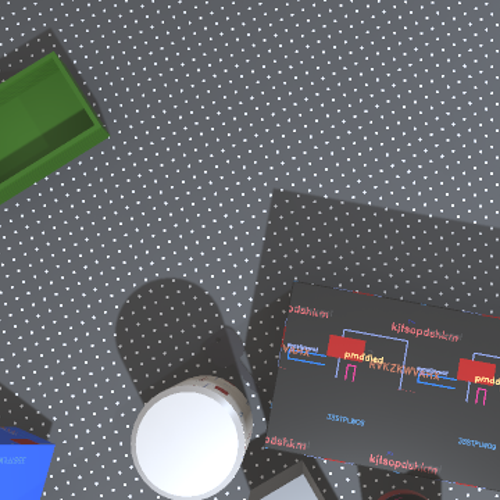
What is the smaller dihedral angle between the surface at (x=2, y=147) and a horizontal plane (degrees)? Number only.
0
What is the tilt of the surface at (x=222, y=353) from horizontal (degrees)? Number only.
0
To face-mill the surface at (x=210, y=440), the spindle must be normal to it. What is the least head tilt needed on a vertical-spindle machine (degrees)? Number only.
0
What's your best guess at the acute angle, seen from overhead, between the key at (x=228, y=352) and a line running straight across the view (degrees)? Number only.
53
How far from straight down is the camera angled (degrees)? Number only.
6
